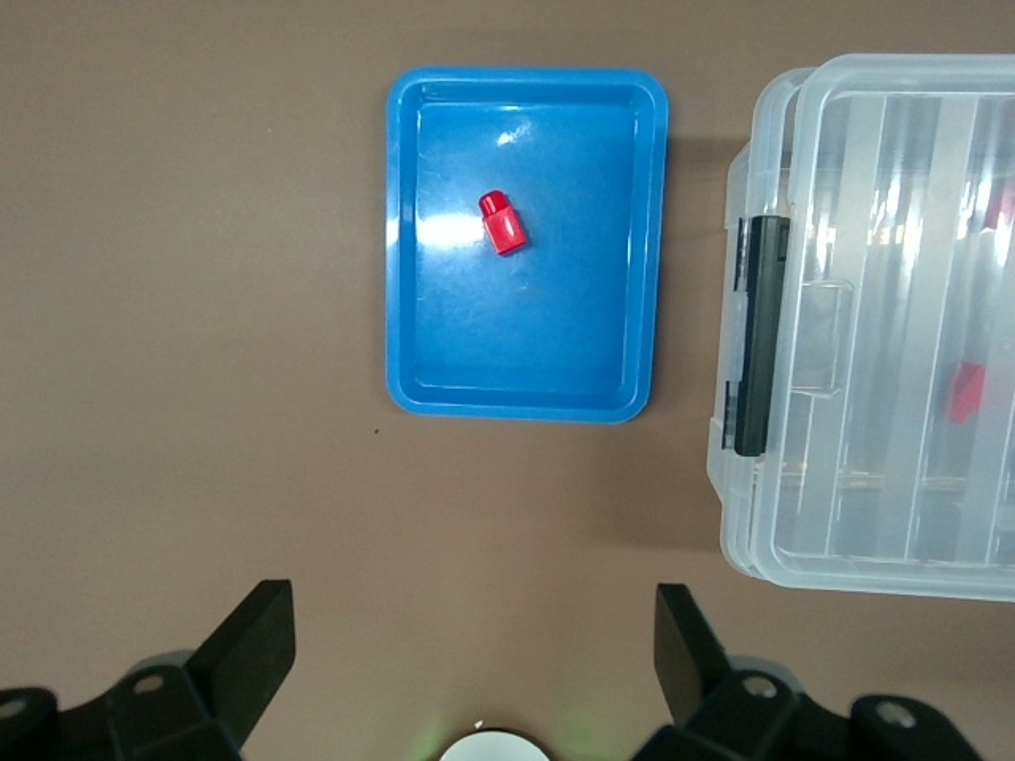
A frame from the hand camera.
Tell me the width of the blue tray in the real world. roughly 26.3 centimetres
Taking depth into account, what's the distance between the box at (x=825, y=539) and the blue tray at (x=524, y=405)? roughly 29.3 centimetres
